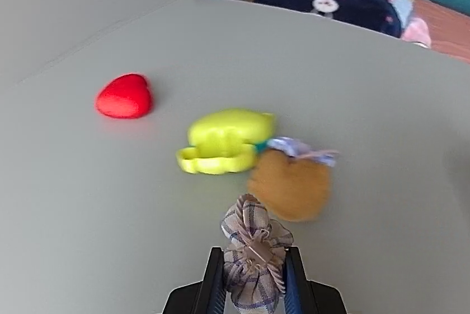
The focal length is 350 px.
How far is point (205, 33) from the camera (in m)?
0.374
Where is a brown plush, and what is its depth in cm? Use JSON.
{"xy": [294, 188], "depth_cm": 18.1}
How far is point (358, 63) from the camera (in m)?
0.339
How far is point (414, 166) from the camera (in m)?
0.237
